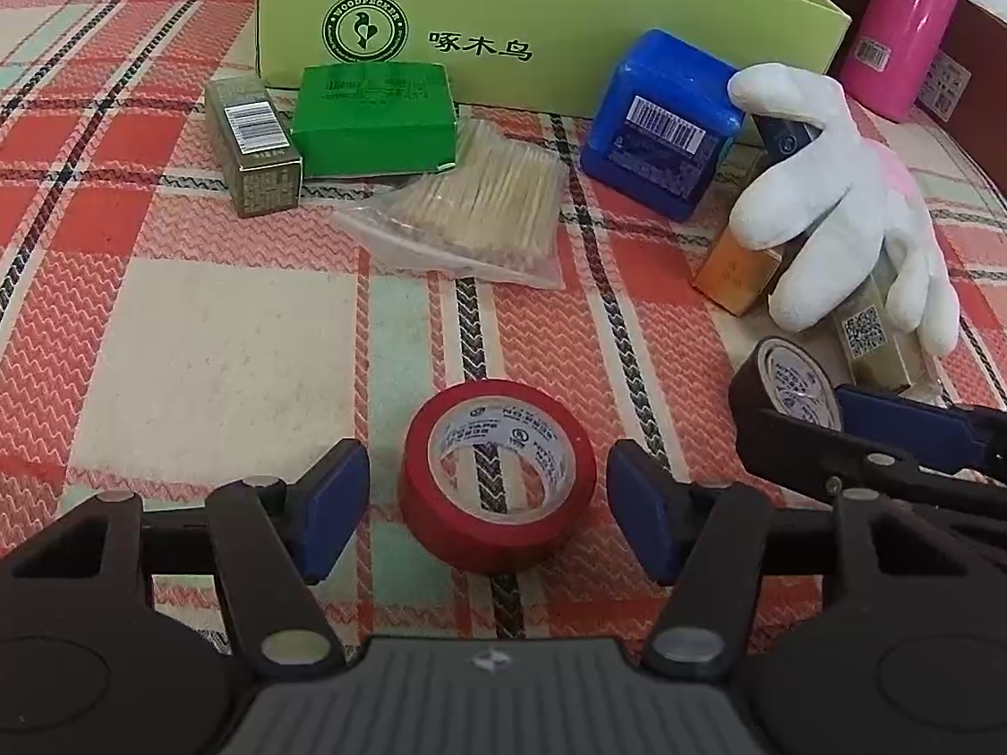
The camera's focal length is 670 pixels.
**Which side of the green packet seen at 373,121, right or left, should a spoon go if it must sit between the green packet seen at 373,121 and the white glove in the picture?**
Right.

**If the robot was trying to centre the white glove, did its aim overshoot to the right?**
No.

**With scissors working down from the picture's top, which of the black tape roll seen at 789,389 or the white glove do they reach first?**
The white glove.

